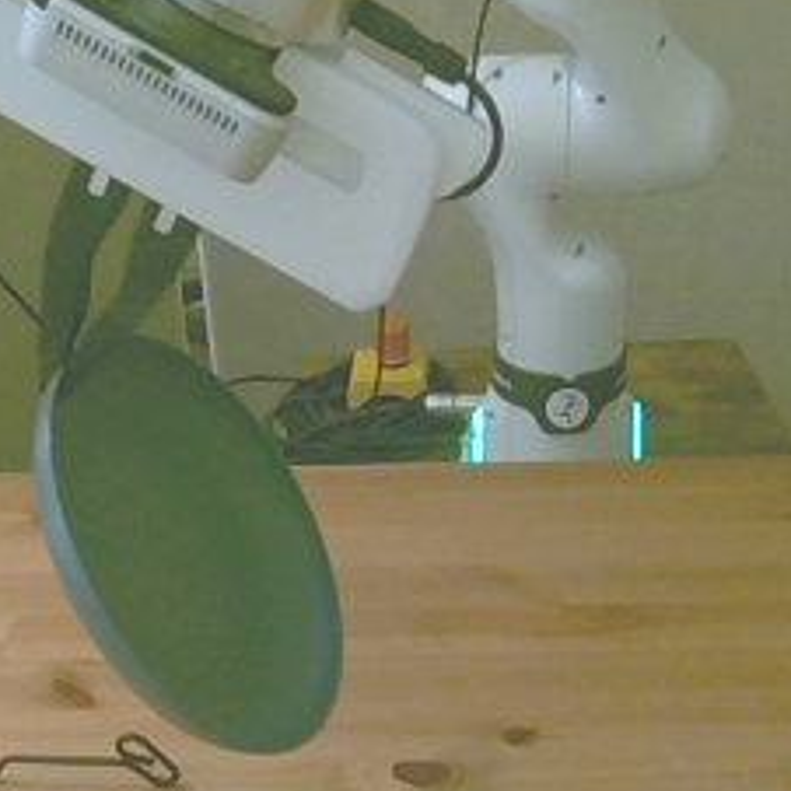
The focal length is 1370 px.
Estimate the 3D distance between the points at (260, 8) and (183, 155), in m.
0.07
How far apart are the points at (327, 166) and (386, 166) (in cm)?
2.2
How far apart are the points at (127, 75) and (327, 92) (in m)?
0.07
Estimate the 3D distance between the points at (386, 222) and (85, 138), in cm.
11.2
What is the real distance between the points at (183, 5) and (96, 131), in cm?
6.1
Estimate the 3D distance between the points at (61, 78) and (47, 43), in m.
0.01
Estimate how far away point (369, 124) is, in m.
0.47
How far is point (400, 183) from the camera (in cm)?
48.0
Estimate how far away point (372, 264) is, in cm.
49.7
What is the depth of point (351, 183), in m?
0.48
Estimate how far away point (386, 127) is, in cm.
47.0
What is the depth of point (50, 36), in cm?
47.4
